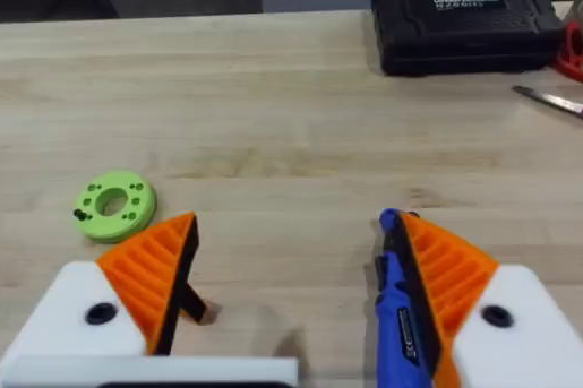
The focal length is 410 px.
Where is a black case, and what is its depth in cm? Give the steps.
Pixel: (440, 35)
Opposite edges: (378, 37), (562, 37)
Span in pixels = 562 - 378 = 184 px
Actual span ≈ 23.0 cm
Distance from the camera = focal length · actual span / span in pixels = 410 · 23.0 / 184 = 51.2 cm
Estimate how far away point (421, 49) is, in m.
0.540
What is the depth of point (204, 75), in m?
0.602
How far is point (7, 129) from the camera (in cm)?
57.0
